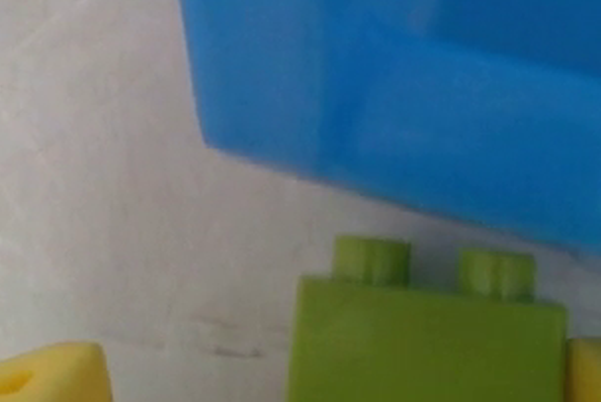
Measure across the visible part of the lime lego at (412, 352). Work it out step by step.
Actual size ≈ 3.1 cm
Endpoints: (294, 338), (565, 370)
Size in the image = √((565 − 294)² + (370 − 338)²) = 273 px
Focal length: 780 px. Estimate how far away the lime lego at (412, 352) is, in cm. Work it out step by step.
Distance from the camera = focal length × actual size ÷ size in the image = 780 × 3.1 ÷ 273 = 8.9 cm
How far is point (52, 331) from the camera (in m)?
0.13
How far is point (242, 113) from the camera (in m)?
0.07
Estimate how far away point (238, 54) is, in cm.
6.2
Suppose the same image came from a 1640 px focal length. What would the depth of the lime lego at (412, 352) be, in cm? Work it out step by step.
Distance from the camera = focal length × actual size ÷ size in the image = 1640 × 3.1 ÷ 273 = 18.6 cm
